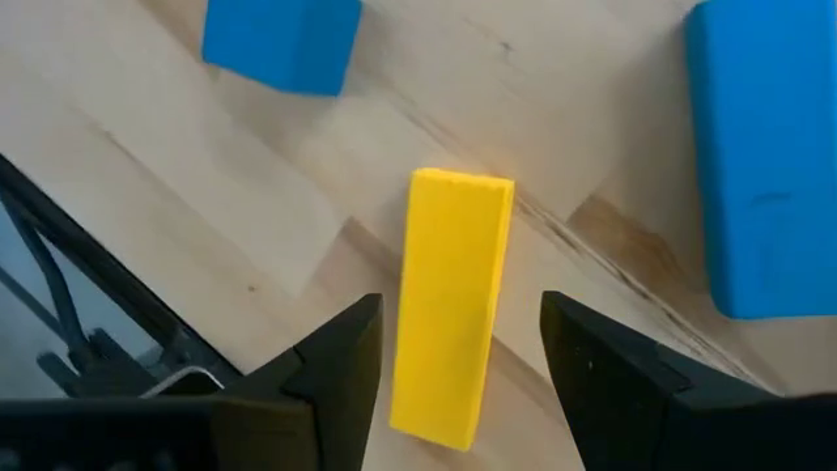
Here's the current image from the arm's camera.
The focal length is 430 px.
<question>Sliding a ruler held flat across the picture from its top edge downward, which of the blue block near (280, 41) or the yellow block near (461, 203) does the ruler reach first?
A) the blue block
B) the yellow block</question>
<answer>A</answer>
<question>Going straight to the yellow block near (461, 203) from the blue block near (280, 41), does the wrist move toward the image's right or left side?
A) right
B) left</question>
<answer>A</answer>
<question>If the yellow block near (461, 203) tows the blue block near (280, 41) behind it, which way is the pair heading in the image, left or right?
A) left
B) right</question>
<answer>B</answer>
